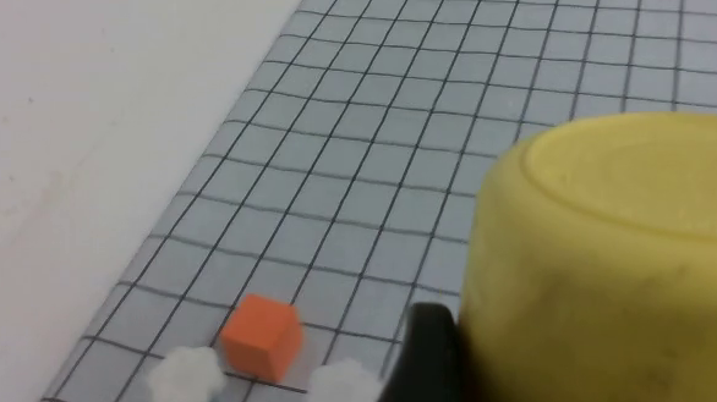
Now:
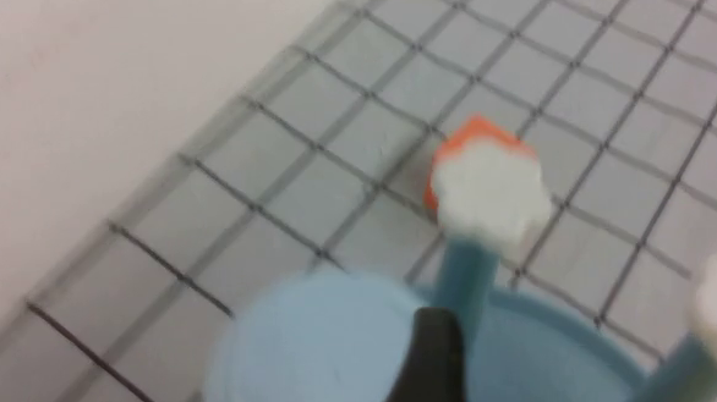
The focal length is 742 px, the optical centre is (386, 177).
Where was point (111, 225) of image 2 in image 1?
out of view
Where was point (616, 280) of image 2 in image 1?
hidden
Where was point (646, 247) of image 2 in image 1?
hidden
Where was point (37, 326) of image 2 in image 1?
out of view
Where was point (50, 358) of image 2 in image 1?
out of view
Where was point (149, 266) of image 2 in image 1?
out of view
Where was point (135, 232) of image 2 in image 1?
out of view
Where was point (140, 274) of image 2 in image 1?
out of view
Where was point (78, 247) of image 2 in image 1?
out of view
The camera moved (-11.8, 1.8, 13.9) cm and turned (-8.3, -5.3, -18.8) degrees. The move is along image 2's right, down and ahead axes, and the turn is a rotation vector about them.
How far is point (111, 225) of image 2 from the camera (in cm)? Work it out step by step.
Same point in image 1: out of view, so can't triangulate
Depth by eye ≈ 46.3 cm
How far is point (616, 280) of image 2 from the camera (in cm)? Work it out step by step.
Same point in image 1: hidden, so can't triangulate
Depth by eye ≈ 45.5 cm
